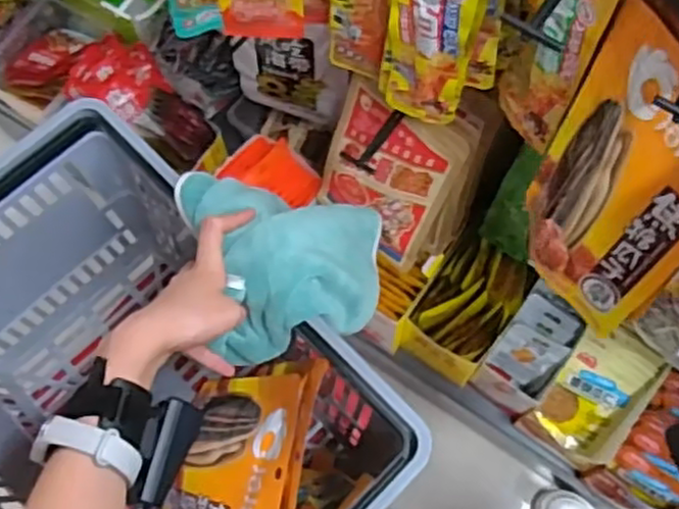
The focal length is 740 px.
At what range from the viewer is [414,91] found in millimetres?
668

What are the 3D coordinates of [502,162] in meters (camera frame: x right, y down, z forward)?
(0.204, -0.114, 0.917)

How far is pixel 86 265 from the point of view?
773 mm

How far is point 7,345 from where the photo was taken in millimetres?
759

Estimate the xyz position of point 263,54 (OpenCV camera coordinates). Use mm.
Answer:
(-100, -264, 982)

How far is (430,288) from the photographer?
39.42 inches

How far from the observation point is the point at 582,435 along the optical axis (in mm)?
1061

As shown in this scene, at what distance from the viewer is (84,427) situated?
423 millimetres

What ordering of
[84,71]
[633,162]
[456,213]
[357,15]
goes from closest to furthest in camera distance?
1. [633,162]
2. [357,15]
3. [456,213]
4. [84,71]

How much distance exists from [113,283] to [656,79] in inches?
22.49

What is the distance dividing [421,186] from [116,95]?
602 mm

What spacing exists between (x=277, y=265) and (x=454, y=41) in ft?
0.75

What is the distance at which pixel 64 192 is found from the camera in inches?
26.84

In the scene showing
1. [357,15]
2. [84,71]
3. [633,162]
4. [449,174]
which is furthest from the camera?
[84,71]

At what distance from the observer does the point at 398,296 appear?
103.3cm

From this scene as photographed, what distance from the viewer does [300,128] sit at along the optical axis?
1.26m

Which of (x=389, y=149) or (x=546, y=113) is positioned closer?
(x=546, y=113)

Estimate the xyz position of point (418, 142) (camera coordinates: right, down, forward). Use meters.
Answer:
(0.089, -0.127, 0.835)

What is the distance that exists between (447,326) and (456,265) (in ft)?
0.29

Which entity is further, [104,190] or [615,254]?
[104,190]

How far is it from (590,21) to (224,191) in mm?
303

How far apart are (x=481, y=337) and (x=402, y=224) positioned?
0.22m

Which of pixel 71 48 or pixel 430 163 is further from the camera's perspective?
pixel 71 48
